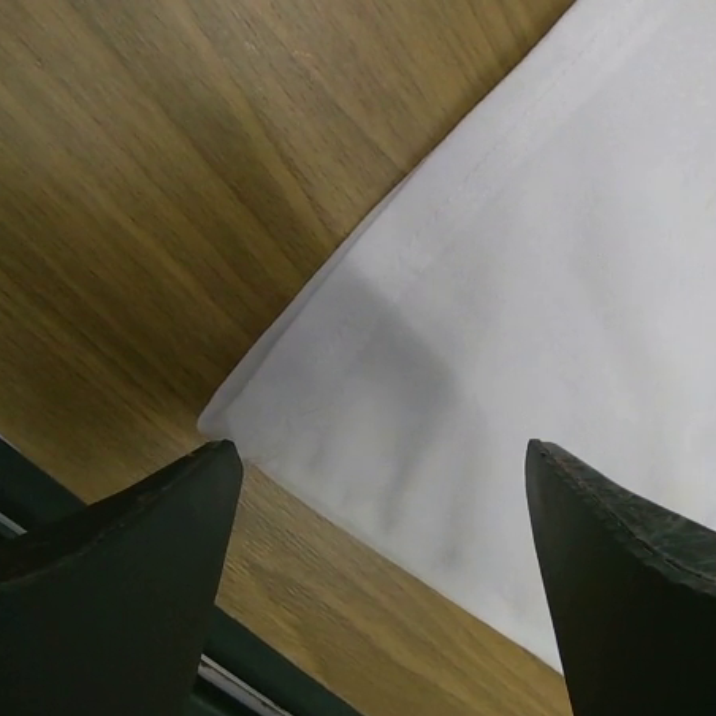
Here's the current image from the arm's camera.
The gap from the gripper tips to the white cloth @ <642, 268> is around 0.096 m.
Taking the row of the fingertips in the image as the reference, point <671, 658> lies below it.
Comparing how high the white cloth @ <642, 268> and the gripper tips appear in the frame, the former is higher.
